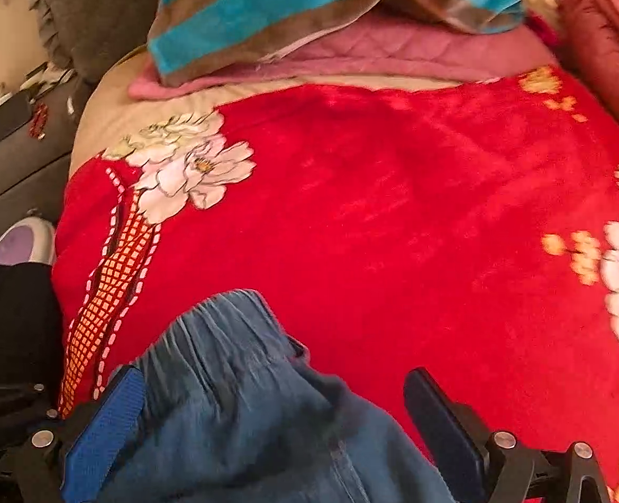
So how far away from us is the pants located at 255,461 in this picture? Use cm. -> 9.4 centimeters
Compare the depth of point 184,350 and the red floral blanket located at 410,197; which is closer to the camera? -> Point 184,350
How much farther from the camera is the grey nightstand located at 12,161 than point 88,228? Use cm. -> 21.0 centimeters
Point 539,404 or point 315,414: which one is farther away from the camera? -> Point 539,404
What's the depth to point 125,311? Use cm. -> 16.8 centimeters
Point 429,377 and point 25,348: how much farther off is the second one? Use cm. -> 5.8 centimeters
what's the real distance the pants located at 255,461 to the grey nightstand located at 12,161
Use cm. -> 69.1 centimeters
